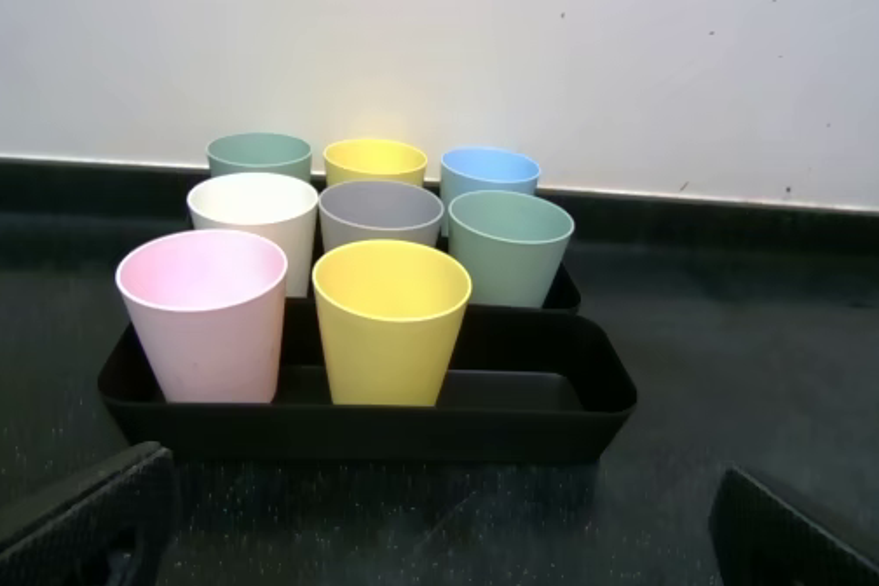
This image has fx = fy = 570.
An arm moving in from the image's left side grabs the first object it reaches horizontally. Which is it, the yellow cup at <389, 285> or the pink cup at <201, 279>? the pink cup
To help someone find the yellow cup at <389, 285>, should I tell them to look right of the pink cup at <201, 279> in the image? yes
